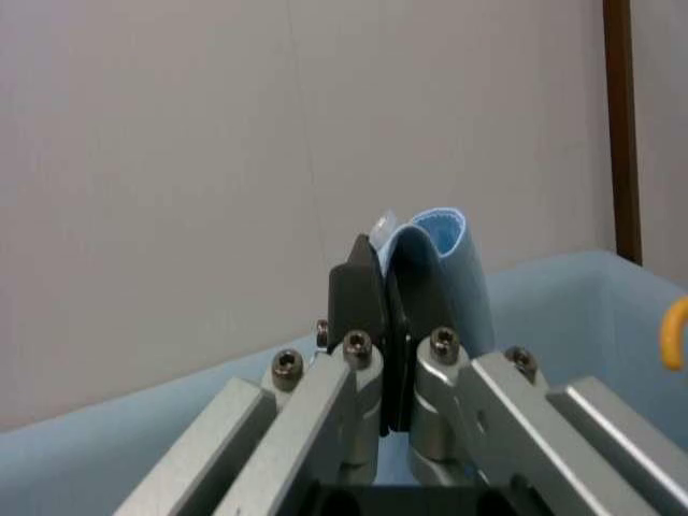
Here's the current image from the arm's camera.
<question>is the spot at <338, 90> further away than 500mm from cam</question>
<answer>Yes.</answer>
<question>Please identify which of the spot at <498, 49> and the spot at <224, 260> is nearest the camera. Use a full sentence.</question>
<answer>When the spot at <498, 49> and the spot at <224, 260> are compared by distance to the camera, the closer is the spot at <224, 260>.</answer>
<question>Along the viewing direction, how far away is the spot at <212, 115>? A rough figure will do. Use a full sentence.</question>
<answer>In this image, the depth of the spot at <212, 115> is roughly 621mm.</answer>
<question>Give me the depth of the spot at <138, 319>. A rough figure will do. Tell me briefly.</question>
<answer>The camera is separated from the spot at <138, 319> by 609mm.</answer>
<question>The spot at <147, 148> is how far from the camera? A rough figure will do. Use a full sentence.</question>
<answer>The z-distance from the camera to the spot at <147, 148> is 592mm.</answer>
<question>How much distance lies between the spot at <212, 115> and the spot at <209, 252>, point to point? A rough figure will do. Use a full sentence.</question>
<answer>The vector from the spot at <212, 115> to the spot at <209, 252> has a length of 183mm.</answer>
